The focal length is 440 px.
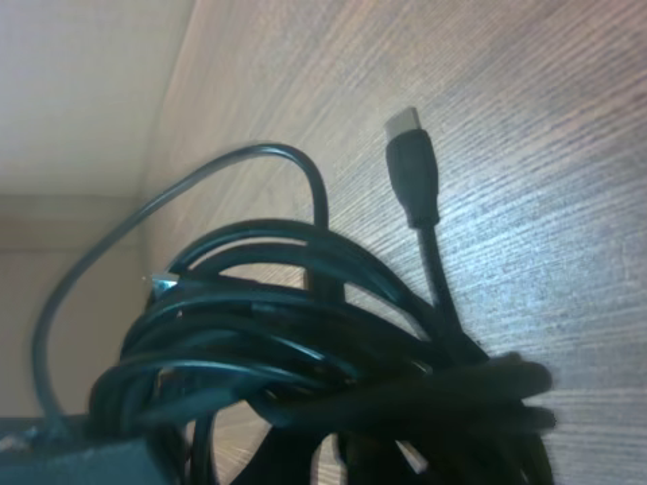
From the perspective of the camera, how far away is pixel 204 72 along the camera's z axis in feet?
1.63

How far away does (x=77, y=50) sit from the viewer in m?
0.55

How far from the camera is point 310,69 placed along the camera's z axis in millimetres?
303

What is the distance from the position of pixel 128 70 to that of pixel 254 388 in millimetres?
627

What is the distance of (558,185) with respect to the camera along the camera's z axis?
15.9 centimetres

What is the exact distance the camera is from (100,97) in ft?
2.11

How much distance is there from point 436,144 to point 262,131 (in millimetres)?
203

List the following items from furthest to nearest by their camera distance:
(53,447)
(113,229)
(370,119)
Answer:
(113,229) > (370,119) > (53,447)

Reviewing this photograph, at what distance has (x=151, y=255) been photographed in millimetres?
817

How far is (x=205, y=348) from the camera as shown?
101 millimetres

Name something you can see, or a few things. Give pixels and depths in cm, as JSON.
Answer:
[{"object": "plug", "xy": [410, 170], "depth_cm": 21.8}]

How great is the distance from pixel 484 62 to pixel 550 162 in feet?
0.18

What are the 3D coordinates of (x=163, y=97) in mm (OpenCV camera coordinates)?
(-242, -220, 666)

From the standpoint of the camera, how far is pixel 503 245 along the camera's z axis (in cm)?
18.0

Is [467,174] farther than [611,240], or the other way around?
[467,174]

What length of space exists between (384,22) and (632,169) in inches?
5.96

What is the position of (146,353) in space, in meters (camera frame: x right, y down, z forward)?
(-0.041, 0.026, 0.103)

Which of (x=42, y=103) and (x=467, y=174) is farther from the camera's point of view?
(x=42, y=103)
